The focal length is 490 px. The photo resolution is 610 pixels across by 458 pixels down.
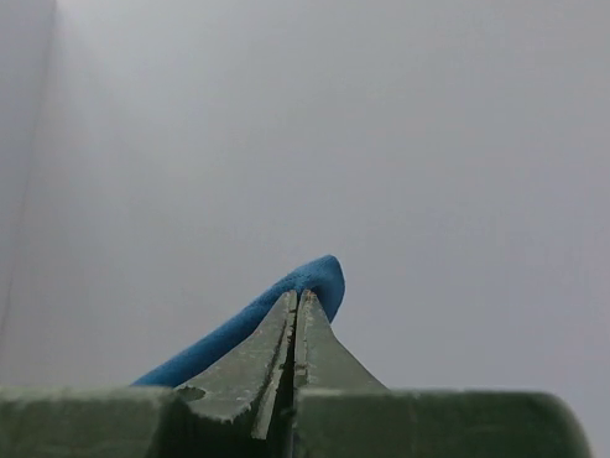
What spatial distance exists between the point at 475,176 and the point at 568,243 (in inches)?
6.02

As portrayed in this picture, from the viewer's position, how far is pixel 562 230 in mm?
647

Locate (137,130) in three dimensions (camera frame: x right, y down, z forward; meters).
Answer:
(-0.303, -0.179, 0.896)

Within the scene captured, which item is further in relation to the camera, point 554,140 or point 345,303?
point 345,303

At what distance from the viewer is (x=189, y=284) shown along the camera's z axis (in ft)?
2.924

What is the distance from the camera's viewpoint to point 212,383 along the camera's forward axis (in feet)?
0.260

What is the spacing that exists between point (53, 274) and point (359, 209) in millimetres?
679

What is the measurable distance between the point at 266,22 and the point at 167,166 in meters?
0.301

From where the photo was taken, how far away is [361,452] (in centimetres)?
3.1

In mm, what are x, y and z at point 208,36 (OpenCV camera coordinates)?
(-160, -319, 818)

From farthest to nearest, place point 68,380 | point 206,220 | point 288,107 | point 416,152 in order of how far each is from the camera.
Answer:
point 68,380 > point 206,220 > point 288,107 > point 416,152

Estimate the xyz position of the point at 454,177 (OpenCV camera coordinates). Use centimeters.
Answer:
(21.4, -7.3, 69.2)

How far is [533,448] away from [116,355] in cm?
105.7

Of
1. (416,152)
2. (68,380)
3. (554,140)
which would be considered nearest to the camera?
(554,140)

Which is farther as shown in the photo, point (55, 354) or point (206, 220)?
point (55, 354)

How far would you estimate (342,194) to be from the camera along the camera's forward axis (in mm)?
759

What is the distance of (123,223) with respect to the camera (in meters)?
0.934

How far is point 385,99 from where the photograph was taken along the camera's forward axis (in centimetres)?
71.8

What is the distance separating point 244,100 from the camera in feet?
2.644

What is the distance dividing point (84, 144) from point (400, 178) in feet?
2.024

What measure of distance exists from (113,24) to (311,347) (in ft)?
3.123

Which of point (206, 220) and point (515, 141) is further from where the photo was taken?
point (206, 220)

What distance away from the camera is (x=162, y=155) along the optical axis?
881 millimetres
